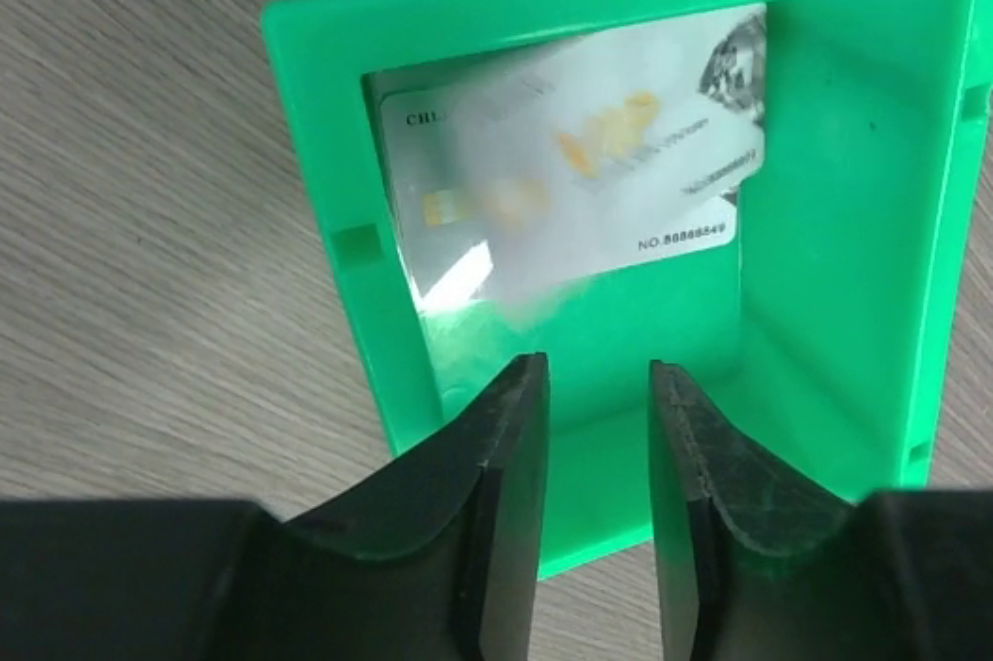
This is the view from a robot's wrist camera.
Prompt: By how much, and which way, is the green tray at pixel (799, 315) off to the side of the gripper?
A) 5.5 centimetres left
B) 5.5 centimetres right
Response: B)

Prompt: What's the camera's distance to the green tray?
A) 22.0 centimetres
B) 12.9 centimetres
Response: A)

